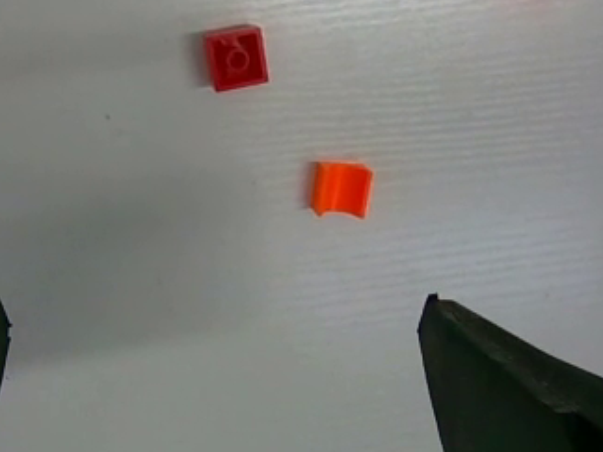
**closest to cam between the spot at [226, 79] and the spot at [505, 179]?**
The spot at [226, 79]

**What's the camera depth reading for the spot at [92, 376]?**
24.0 centimetres

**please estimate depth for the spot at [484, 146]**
24.7 centimetres

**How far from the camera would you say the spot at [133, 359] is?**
24.1 centimetres

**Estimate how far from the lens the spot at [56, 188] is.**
21.6 centimetres

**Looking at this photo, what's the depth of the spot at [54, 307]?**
22.8 centimetres

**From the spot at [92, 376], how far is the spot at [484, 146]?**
15.2 centimetres

